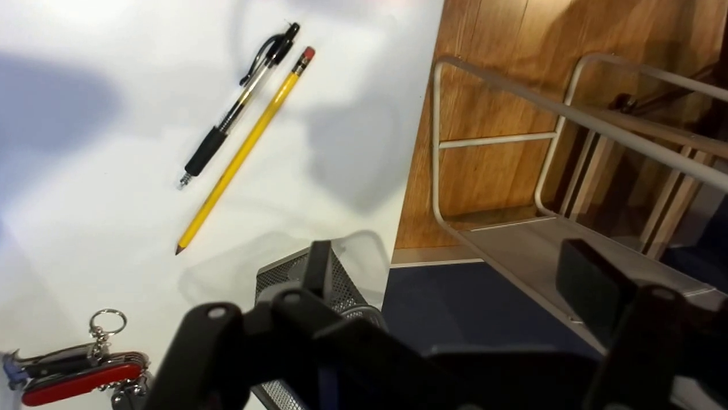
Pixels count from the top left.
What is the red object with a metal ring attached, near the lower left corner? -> A pocket knife
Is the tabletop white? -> Yes, it's white.
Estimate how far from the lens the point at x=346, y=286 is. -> ~32.3 cm
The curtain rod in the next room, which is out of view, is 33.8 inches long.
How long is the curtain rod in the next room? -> 33.8 inches
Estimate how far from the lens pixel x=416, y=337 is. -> ~105.6 cm
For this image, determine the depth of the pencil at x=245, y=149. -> ~31.1 cm
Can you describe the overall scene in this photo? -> A white tabletop holds a few small items, including writing tools, a red pocket knife and a black mesh container. Beyond the table's edge there is a wooden floor with a pale metal-framed rack standing on it. Dark gripper parts show along the bottom of the view.
